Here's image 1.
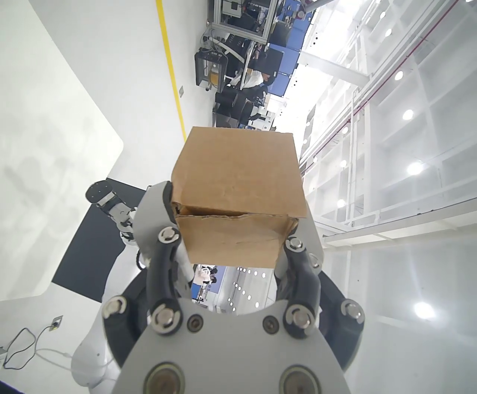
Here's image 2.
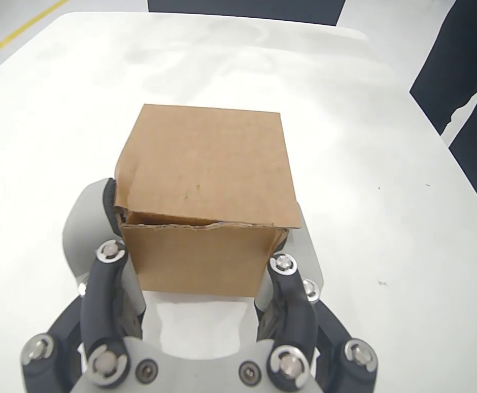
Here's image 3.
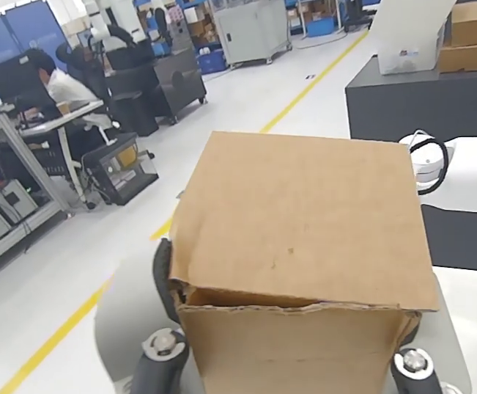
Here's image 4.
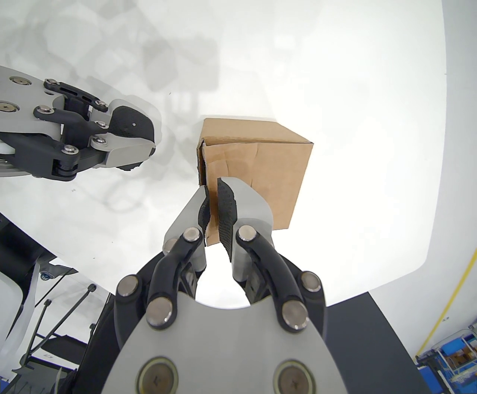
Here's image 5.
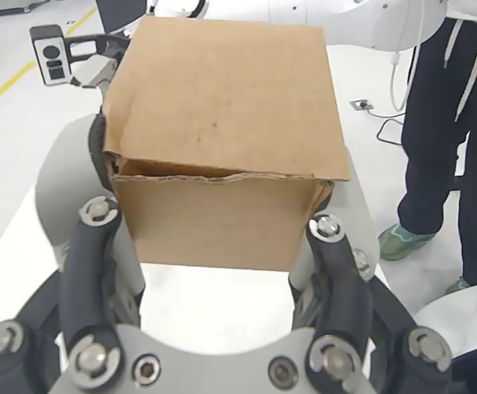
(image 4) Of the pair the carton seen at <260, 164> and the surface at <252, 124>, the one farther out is the surface at <252, 124>.
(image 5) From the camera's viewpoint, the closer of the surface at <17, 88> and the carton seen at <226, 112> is the carton seen at <226, 112>.
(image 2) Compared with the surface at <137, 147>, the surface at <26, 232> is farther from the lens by 5 cm.
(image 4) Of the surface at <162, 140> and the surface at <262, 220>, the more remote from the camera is the surface at <162, 140>.
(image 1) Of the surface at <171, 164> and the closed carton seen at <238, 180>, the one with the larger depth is the surface at <171, 164>.
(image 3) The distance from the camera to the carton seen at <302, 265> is 10 cm.
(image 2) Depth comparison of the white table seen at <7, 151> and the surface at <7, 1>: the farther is the surface at <7, 1>.
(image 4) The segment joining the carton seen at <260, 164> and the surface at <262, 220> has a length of 4 cm.
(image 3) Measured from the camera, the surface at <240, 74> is 624 cm away.
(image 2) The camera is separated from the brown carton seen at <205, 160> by 12 cm.
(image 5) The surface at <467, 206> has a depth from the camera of 89 cm.
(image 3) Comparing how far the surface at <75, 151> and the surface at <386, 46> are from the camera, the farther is the surface at <75, 151>.
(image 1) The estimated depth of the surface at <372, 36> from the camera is 562 cm.
